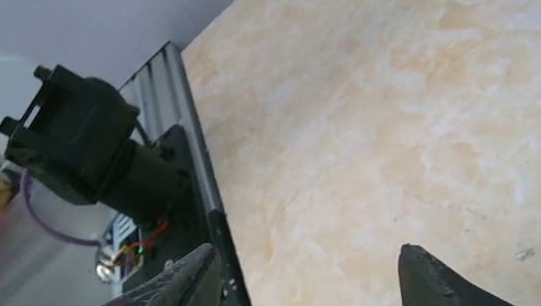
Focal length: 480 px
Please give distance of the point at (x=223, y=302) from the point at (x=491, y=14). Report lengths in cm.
28.5 cm
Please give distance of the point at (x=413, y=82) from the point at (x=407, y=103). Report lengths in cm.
2.0 cm
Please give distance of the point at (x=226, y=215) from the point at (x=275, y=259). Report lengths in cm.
7.9 cm
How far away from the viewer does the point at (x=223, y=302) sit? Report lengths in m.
0.353 m
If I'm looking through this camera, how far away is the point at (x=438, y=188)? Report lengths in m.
0.283 m
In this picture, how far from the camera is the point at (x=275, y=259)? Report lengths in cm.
34.5 cm
